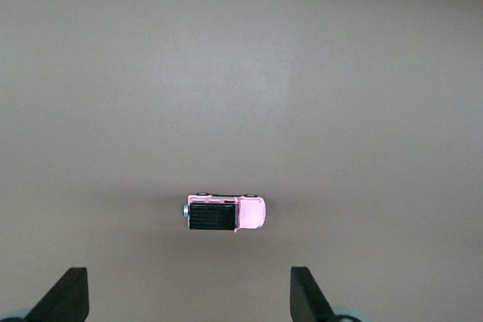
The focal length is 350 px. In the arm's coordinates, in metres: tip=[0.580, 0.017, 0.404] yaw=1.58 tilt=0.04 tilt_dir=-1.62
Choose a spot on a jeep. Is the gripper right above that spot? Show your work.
Jeep: pixel (226, 213)
Where the gripper would land: (214, 160)
Error right in the image: about 0.018 m
Error up in the image: about -0.076 m
Image right, in the arm's axes = (cos(yaw), sin(yaw)) = (cos(1.58), sin(1.58)) = (-0.009, 1.000)
Image up, in the arm's axes = (-sin(yaw), cos(yaw)) = (-1.000, -0.009)
Move = error right * image right + error up * image up = 0.018 * (-0.009, 1.000) + (-0.076) * (-1.000, -0.009) = (0.076, 0.019) m
Target = tip + move = (0.580, 0.017) + (0.076, 0.019) = (0.656, 0.036) m
Distance to move = sqrt(0.076^2 + 0.019^2) = 0.078 m
Lined up (within 0.02 m)? 0.078 >= 0.02, so no
